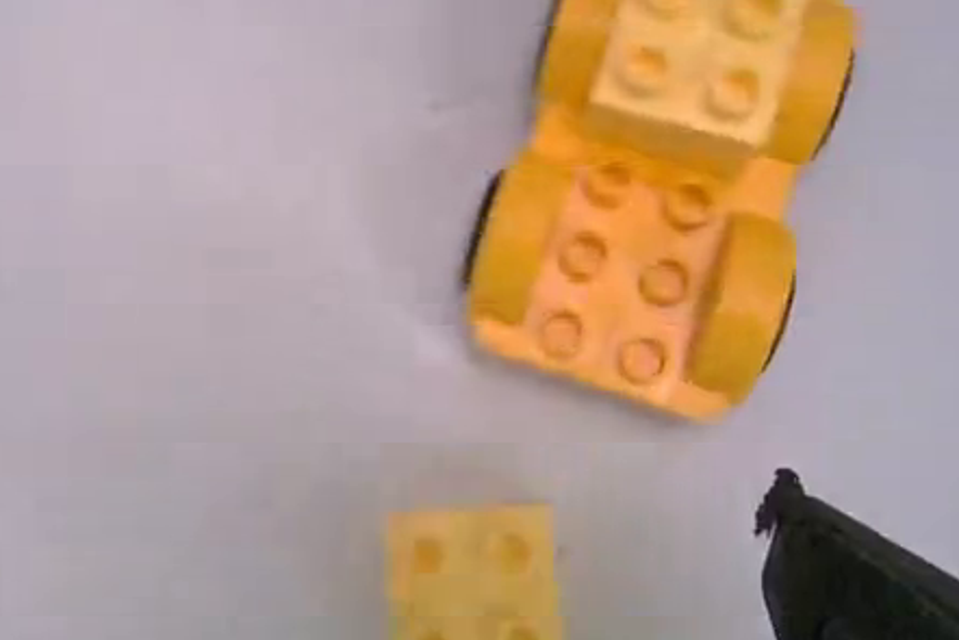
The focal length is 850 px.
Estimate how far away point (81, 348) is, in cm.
20.2
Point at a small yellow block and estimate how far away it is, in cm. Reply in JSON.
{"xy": [478, 636], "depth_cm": 15.2}
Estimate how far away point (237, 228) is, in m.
0.202
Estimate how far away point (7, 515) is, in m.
0.195
